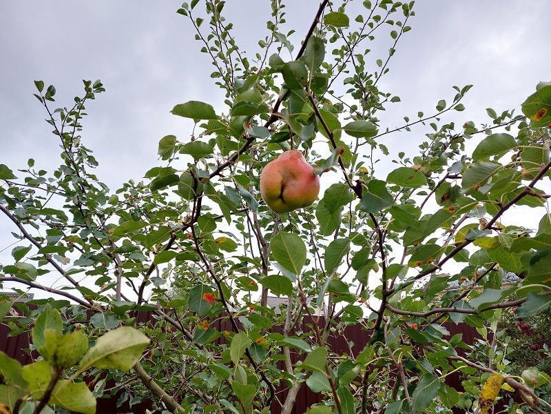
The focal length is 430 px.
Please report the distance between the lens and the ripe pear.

Close to 602 millimeters.

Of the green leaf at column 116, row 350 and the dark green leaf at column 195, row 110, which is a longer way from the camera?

That would be the dark green leaf.

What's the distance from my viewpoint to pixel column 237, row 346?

It's roughly 622 millimeters from the lens.

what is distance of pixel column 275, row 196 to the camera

It's roughly 612 millimeters from the lens.

